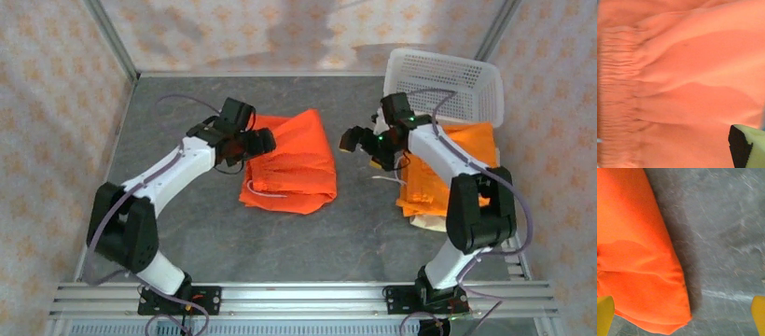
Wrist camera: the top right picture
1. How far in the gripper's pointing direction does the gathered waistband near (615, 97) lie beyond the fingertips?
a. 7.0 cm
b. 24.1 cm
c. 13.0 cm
a
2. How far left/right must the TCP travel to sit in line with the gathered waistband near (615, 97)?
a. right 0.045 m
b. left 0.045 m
b
